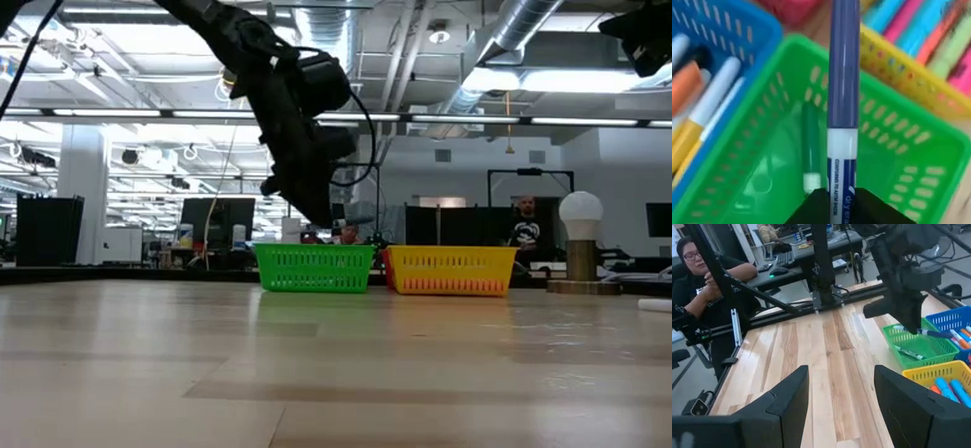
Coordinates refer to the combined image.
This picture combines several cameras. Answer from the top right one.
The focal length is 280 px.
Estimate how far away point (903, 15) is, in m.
0.183
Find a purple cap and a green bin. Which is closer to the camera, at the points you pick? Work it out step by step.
Purple cap: pixel (843, 92), depth ≈ 9.9 cm
Green bin: pixel (901, 160), depth ≈ 19.0 cm
Comparison: 9.9 < 19.0
Answer: purple cap
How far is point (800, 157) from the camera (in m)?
0.190
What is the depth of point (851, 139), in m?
0.101
